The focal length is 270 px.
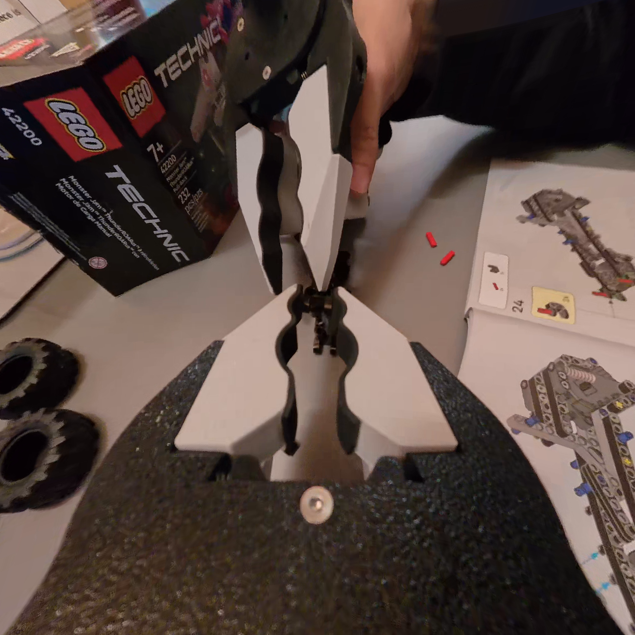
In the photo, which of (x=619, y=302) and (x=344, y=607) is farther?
(x=619, y=302)

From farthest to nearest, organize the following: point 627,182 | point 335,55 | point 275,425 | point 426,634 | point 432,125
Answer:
point 432,125 → point 627,182 → point 335,55 → point 275,425 → point 426,634

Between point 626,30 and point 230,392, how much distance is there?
1.131 ft

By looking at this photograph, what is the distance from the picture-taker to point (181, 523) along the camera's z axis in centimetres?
4.8

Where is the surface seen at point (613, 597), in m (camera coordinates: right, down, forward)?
(0.130, 0.123, 0.119)

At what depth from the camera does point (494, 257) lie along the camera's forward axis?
215 millimetres

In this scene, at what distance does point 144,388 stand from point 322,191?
7.15 inches

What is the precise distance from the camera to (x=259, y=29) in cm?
14.4

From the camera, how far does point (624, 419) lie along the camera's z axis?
13.7 cm

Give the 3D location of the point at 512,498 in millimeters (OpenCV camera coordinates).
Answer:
(39, 36, 54)

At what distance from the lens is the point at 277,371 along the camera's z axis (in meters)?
0.084

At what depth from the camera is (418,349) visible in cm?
9.3

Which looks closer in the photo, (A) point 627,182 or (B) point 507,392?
(B) point 507,392

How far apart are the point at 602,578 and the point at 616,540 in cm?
1.8

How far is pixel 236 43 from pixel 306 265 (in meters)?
0.137

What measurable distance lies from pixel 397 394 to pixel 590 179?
32.2 cm

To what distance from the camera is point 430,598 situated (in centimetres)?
4.0

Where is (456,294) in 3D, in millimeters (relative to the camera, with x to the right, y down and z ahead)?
(106, -17, 206)

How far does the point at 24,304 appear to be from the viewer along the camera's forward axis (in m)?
0.253

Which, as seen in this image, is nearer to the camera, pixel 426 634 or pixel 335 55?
pixel 426 634

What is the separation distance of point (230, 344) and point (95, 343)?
0.644 feet

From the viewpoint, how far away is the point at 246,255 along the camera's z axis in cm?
25.3

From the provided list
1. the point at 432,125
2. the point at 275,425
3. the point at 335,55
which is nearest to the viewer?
the point at 275,425
